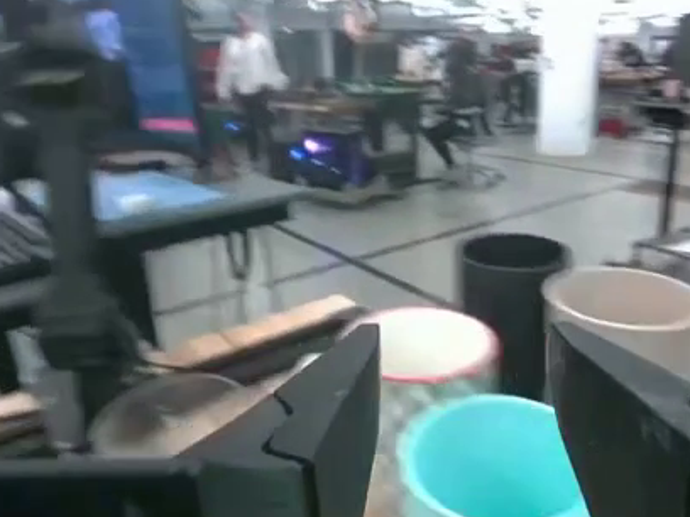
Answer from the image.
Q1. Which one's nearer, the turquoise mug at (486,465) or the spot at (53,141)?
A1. Should be the turquoise mug at (486,465).

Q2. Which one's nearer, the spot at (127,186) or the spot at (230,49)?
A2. Should be the spot at (127,186).

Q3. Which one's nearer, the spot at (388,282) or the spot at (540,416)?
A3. Should be the spot at (540,416).

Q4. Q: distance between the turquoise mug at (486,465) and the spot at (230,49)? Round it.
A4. 5.1 meters

